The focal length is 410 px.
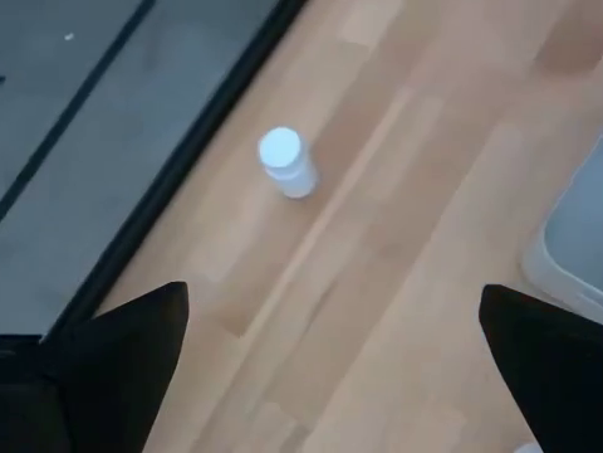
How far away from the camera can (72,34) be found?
1.82 m

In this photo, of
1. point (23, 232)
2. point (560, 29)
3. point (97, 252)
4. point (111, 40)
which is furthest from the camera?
point (111, 40)

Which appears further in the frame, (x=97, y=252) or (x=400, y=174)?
(x=97, y=252)

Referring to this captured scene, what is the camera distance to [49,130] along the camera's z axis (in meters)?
1.67

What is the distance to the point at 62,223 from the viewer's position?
1.51 meters

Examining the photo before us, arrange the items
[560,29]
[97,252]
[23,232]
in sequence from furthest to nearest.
[23,232] > [97,252] > [560,29]

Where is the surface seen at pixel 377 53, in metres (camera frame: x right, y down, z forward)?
(0.079, -0.180, 0.428)

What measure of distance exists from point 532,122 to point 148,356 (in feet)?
1.29

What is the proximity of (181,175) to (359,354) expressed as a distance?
252 millimetres

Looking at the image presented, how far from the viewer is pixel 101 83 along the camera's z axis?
1.69m

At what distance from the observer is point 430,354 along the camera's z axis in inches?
13.17

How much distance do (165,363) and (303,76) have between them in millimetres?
397

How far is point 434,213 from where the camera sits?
36.7 cm

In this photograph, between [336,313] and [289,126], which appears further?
[289,126]

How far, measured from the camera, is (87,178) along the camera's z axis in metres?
1.55

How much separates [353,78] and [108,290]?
1.097 ft

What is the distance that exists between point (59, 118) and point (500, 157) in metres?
1.82

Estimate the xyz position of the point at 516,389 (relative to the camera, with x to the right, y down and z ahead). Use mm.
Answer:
(48, 36, 91)

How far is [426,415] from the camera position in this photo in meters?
0.32

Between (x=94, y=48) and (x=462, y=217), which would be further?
(x=94, y=48)

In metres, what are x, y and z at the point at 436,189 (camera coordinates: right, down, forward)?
(0.122, -0.033, 0.374)

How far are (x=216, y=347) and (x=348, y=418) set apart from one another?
0.431 ft

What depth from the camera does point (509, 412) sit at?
0.31 meters
